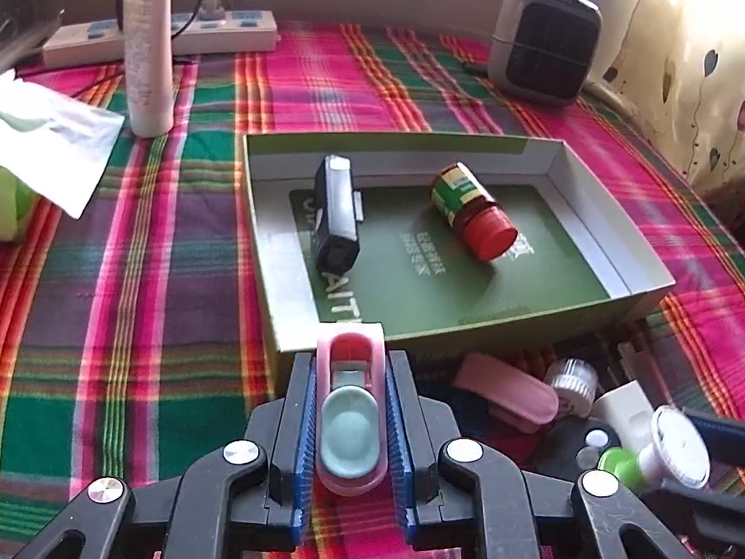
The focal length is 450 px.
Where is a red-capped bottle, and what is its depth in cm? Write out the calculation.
Position in the image: (474, 211)
Endpoints: (451, 229), (493, 196)
Size in pixels = sqrt((493 - 451)^2 + (229 - 196)^2) = 53 px
Actual size: about 3.1 cm
Distance from the camera = focal length * actual size / size in pixels = 450 * 3.1 / 53 = 26.3 cm
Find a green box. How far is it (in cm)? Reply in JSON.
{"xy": [607, 222], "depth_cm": 27.4}
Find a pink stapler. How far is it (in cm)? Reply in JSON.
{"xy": [351, 421], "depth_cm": 10.5}
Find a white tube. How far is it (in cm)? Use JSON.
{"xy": [149, 35], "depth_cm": 24.0}
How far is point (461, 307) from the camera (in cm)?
22.6
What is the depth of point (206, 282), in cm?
21.5
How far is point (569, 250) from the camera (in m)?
0.27
